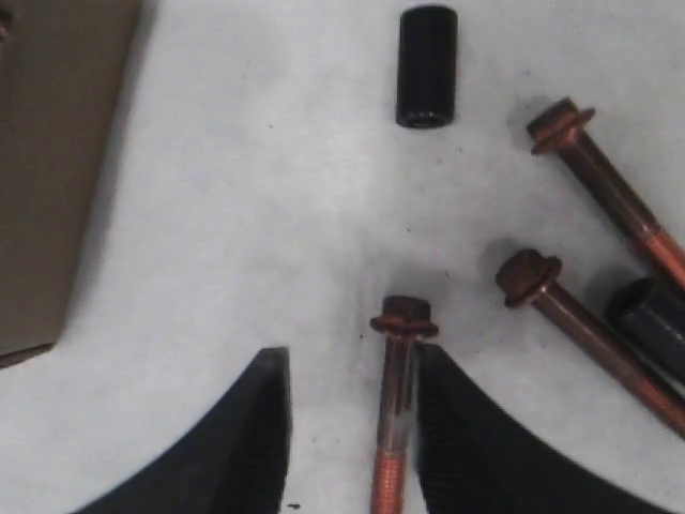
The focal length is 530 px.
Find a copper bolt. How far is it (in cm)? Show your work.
Pixel: (398, 411)
Edges: (404, 296), (404, 480)
Span in the image = 480 - 296 = 184 px
Real span ≈ 5.6 cm
Distance from the camera = focal length * real span / span in the image = 530 * 5.6 / 184 = 16.1 cm
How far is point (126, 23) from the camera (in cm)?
18.3
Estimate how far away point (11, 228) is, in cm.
14.4
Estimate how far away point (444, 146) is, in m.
0.175
